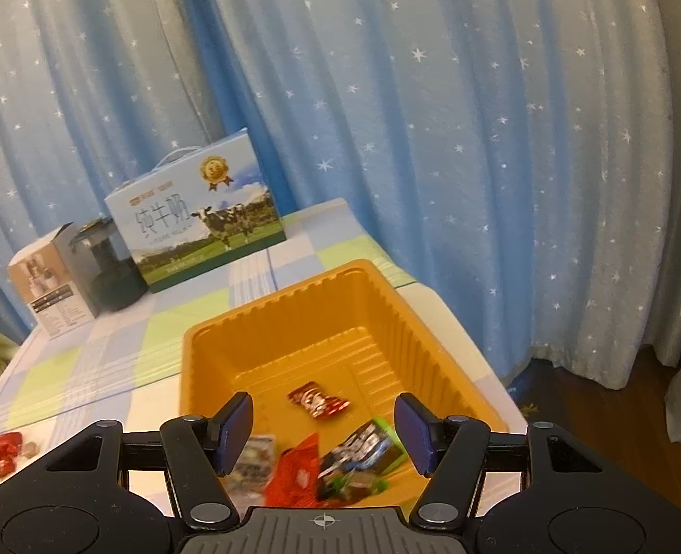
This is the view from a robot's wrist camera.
Depth reading at the orange tray at <273, 343>?
The range from the camera to the orange tray at <273, 343> is 41.5 centimetres.
How far is the blue-and-green packet at <359, 455> away from the small dark candy at <317, 400>?
The real-world distance between the blue-and-green packet at <359, 455> and the small dark candy at <317, 400> is approximately 7.4 centimetres.
What's the range from the camera to the blue-and-green packet at <359, 455>?
The estimated depth of the blue-and-green packet at <359, 455> from the camera is 26.7 centimetres.
camera to the red packet at <294, 478> distance pls
The red packet at <294, 478> is at a depth of 23.2 centimetres.
Which one is more distant from the lens: pixel <386, 30> or the small dark candy at <317, 400>?
Out of pixel <386, 30> and the small dark candy at <317, 400>, the one further from the camera is pixel <386, 30>.
I need to know if pixel <307, 411> is closer than 90 centimetres to the camera. True or false?
True
How far from the orange tray at <273, 343> is pixel <386, 30>?
In the real scene, pixel <386, 30> and the orange tray at <273, 343> are separated by 63.6 centimetres, point to point.
